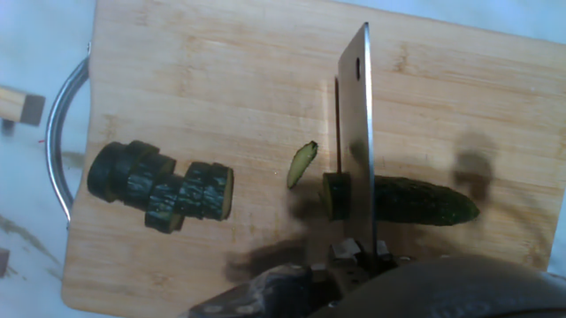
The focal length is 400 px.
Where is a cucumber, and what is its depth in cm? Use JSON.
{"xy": [99, 179], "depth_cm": 23.6}
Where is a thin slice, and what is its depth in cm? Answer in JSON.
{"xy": [305, 155], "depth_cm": 26.6}
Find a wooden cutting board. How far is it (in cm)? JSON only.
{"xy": [215, 69], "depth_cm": 26.5}
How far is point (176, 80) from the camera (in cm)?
26.5
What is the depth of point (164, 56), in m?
0.264
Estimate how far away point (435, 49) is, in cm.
26.9
